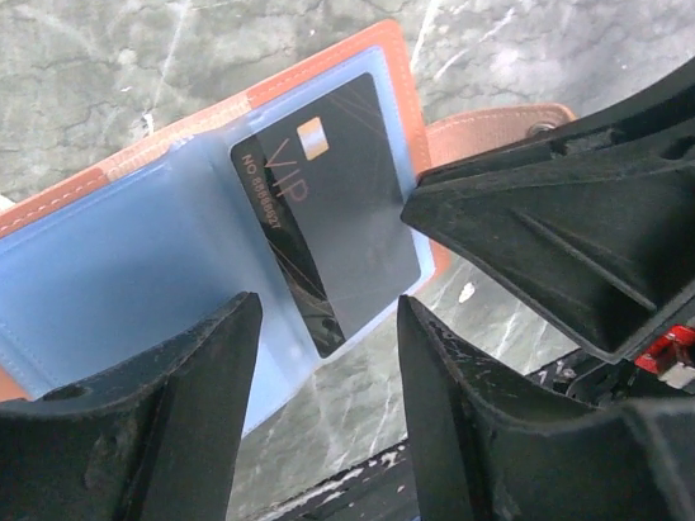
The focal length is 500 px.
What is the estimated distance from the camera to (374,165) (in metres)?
0.17

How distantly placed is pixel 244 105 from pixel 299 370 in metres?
0.09

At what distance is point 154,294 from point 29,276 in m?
0.03

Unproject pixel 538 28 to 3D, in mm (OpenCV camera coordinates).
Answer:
(78, -95, 200)

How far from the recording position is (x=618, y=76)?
0.807 ft

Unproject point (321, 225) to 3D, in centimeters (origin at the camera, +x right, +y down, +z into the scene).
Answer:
(-0.8, -1.1, 15.8)

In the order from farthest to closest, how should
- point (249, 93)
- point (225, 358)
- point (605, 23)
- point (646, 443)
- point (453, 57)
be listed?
1. point (605, 23)
2. point (453, 57)
3. point (249, 93)
4. point (225, 358)
5. point (646, 443)

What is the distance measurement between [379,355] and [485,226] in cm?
8.3

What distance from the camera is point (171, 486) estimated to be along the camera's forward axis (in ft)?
0.27

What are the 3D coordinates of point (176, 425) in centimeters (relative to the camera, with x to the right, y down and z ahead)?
(-2.9, 2.8, 8.3)

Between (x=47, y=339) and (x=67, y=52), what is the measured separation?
6.9 centimetres

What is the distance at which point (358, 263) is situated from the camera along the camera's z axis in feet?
0.57

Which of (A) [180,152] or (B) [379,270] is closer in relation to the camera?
(A) [180,152]

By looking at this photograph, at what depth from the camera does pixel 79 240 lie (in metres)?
0.12

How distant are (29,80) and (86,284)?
0.162 feet

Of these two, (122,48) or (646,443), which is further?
(122,48)

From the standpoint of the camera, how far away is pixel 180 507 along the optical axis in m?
0.09

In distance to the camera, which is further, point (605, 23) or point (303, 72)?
point (605, 23)

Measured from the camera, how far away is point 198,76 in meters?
0.13

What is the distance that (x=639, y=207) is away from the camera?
130 mm

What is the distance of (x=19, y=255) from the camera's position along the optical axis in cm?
11.5

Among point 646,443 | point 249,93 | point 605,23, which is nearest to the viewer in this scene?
point 646,443

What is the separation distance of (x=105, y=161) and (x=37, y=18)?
0.112 ft
